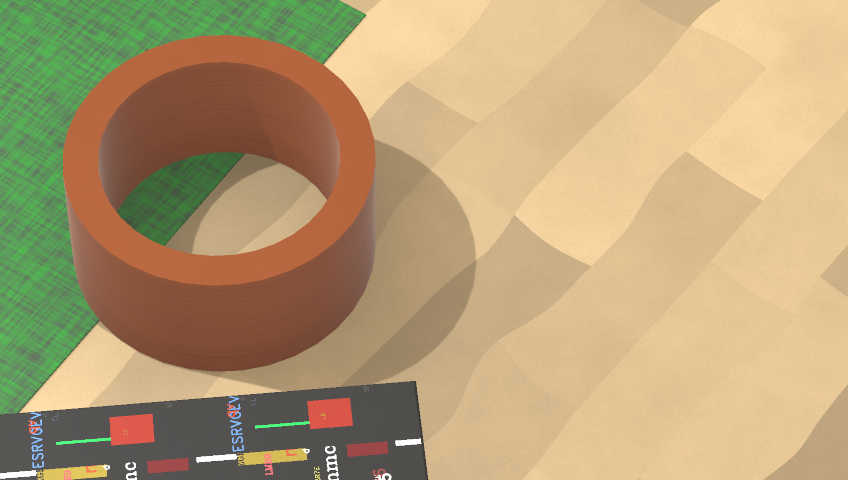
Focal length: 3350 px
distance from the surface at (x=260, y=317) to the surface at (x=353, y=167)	5.6 cm
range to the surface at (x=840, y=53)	114.2 cm
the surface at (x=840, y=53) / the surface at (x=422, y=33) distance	14.3 cm
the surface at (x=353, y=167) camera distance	105.0 cm
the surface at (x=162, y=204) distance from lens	110.0 cm
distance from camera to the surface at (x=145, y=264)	102.8 cm
